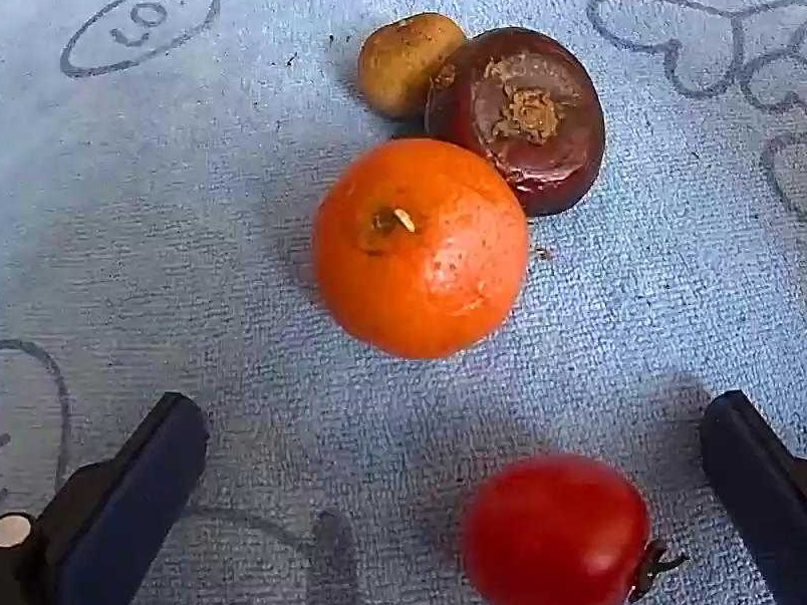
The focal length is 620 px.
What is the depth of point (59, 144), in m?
0.152
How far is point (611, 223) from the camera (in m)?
0.135
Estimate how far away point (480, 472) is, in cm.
10.4
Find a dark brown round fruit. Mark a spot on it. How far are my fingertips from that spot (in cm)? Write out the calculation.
Where the fingertips would meet: at (446, 388), depth ≈ 13.1 cm
Dark brown round fruit: at (512, 97), depth ≈ 12.6 cm
Forward = object depth - fingertip depth = 12.6 - 13.1 = -0.5 cm
Right of the fingertips ≈ 1.4 cm
Down from the fingertips ≈ -6.2 cm
Straight-line distance = √(forward² + right² + down²) = √((-0.5)² + 1.4² + (-6.2)²) = 6.4 cm
